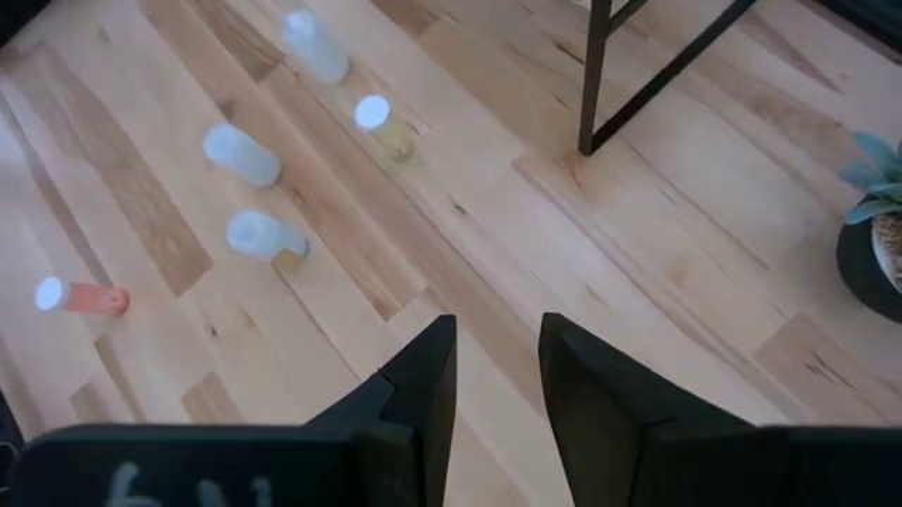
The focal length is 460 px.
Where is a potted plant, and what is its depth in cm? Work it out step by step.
Pixel: (868, 251)
Endpoints: (869, 134), (869, 306)
Size in the image = 306 - 134 = 172 px
Physical size ~ 10.3 cm
Depth = focal length * physical size / size in the image = 460 * 10.3 / 172 = 27.5 cm
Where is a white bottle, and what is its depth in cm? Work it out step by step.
Pixel: (233, 149)
Endpoints: (207, 134), (278, 176)
Size in the image = sqrt((278 - 207)**2 + (176 - 134)**2) = 82 px
Physical size ~ 6.4 cm
Depth = focal length * physical size / size in the image = 460 * 6.4 / 82 = 35.9 cm
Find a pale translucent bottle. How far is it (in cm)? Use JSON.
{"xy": [381, 124], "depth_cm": 32.6}
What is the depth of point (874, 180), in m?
0.25
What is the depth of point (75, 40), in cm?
50.2
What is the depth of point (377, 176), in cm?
38.6
